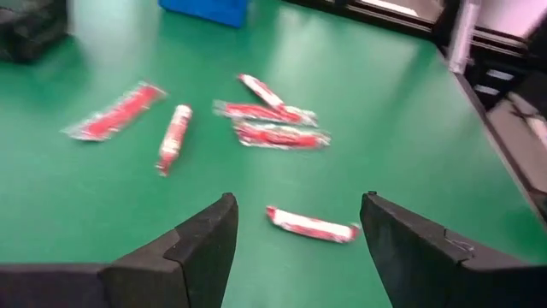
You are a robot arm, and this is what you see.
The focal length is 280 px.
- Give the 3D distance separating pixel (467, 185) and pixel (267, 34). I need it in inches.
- 13.6 inches
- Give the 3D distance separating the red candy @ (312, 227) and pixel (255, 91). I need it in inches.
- 6.9 inches
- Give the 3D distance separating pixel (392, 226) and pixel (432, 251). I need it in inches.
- 0.7 inches
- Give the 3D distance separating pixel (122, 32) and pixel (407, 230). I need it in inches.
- 16.2 inches
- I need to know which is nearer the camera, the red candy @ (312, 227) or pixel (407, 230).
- Pixel (407, 230)
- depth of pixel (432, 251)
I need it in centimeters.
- 6.5 centimeters
